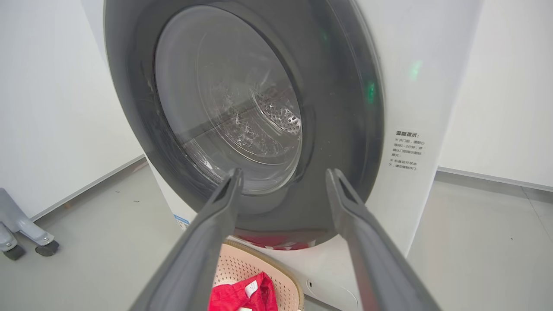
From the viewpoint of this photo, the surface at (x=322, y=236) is 11.4 inches away.
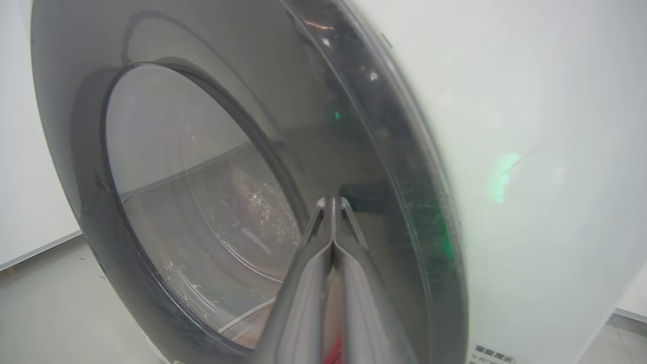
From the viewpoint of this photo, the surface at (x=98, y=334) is 23.1 inches away.
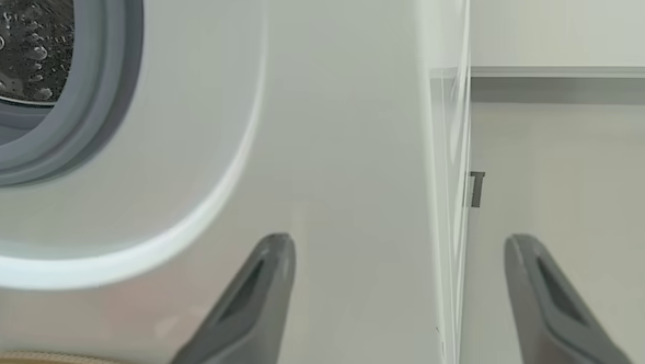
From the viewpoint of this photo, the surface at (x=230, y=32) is 10.4 inches away.
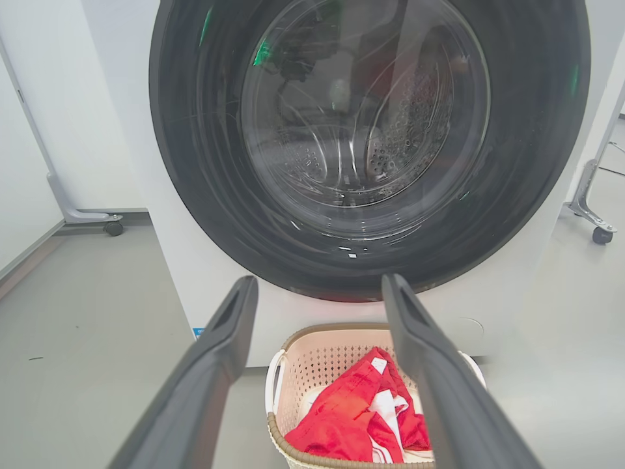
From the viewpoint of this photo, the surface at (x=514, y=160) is 14.7 inches away.
